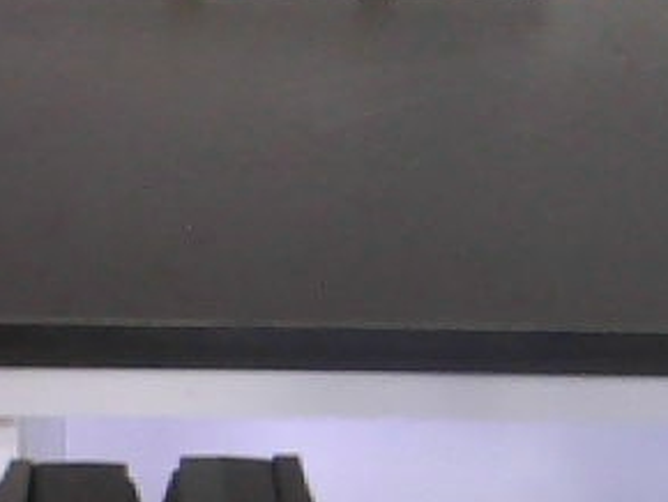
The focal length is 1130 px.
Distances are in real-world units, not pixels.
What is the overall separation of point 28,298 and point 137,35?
37.1 cm

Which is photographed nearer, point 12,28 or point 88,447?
point 12,28

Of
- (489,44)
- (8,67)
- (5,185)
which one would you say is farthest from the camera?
(489,44)

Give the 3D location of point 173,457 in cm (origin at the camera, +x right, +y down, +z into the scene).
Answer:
(-13.5, 17.6, 96.5)

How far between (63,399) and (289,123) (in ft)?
0.833

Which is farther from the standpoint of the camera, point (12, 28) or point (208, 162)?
point (12, 28)

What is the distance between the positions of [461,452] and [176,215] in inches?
20.60

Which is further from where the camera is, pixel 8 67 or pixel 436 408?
pixel 8 67

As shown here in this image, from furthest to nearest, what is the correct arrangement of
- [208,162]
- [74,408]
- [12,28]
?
[12,28] → [208,162] → [74,408]

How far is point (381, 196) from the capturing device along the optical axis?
0.591 metres

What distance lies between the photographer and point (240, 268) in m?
0.507

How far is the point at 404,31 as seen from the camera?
2.800 feet

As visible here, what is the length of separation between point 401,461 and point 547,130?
39.9 centimetres

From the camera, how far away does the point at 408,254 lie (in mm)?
535

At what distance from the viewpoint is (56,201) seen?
54.9 cm

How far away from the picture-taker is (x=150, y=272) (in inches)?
19.55

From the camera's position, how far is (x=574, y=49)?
84.2 cm

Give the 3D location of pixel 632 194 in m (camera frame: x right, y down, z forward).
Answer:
(0.149, -0.029, 0.619)

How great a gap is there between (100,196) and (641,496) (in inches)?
26.33

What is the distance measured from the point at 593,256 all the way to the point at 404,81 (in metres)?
0.238

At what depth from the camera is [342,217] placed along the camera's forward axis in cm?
56.4

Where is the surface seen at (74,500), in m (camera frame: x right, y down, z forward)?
(-0.026, 0.025, 0.112)

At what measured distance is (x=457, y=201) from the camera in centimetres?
59.3
